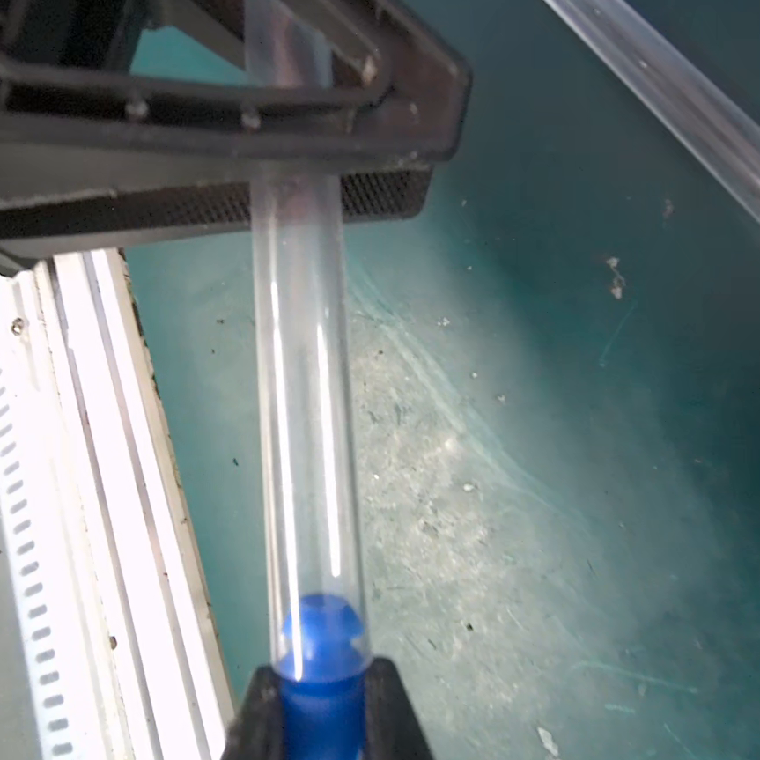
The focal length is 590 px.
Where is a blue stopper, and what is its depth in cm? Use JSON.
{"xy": [322, 698], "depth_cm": 8.5}
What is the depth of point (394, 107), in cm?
9.1
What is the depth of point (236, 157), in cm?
8.8
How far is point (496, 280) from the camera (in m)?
0.207
